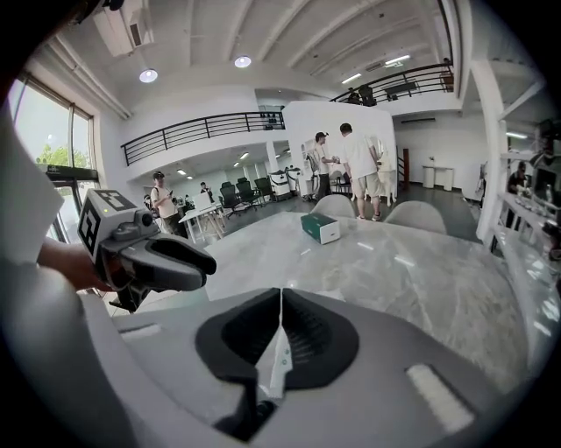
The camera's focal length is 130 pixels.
1. I'm wondering how far pixel (223, 136) is from pixel (337, 141). Report lengths in feet. Roughly is fine. Reply in plain English.
From pixel (337, 141) to pixel (223, 136) it is 13 feet.
2. Which sits closer to the camera, pixel (312, 243) or pixel (223, 136), in this frame? Reply in plain English.
Comparing pixel (312, 243) and pixel (223, 136), the smaller distance from the camera belongs to pixel (312, 243).
3. Can you tell how far pixel (337, 141) is from the camera in feet? Roughly is fine. Reply in plain English.
Relative to the camera, pixel (337, 141) sits at a depth of 11 feet.
4. Does the camera see pixel (305, 118) from a shorter distance than pixel (366, 123)?
no
5. What's the range from the camera to pixel (250, 148) in feet? Roughly is fine. Reply in plain English.
Measured from the camera, pixel (250, 148) is 16 feet away.
